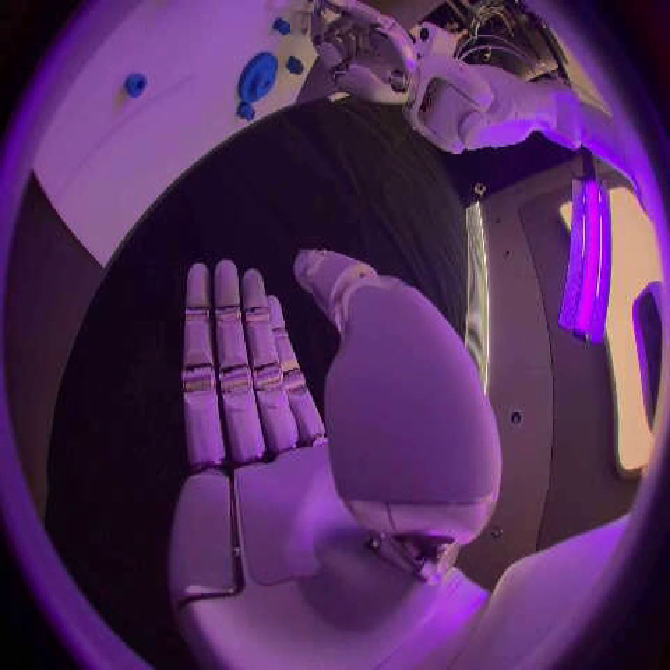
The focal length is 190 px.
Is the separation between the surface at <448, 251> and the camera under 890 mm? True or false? False
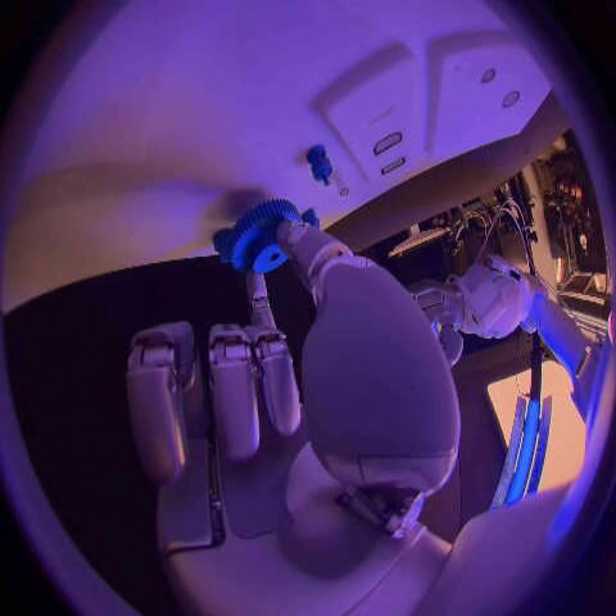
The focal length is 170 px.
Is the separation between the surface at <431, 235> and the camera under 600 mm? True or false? False
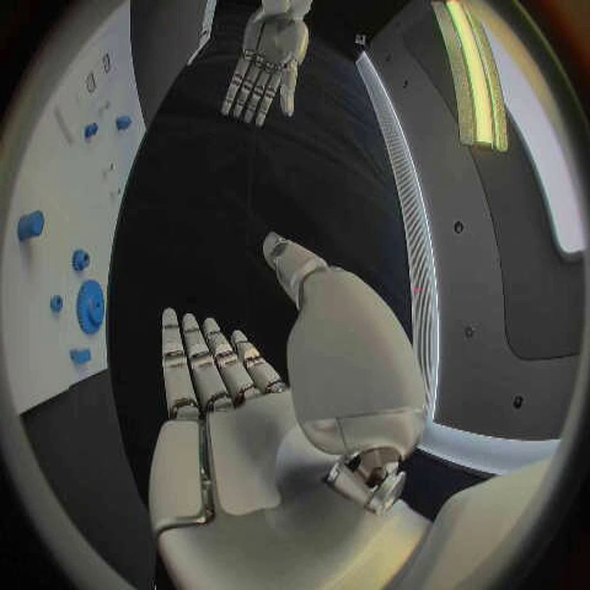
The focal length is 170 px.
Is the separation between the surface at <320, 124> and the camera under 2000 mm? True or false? True
